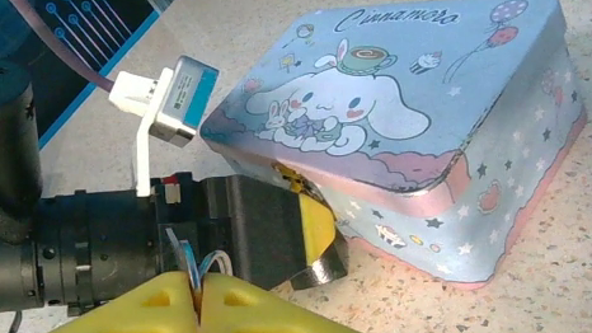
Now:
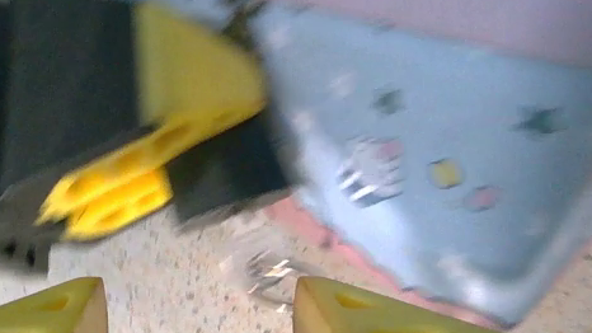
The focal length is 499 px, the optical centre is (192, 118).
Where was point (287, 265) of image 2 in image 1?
out of view
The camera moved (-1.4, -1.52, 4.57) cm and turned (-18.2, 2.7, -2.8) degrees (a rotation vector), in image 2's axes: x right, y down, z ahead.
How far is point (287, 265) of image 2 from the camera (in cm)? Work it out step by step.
Match in image 1: out of view, so can't triangulate
Estimated depth ≈ 23.2 cm
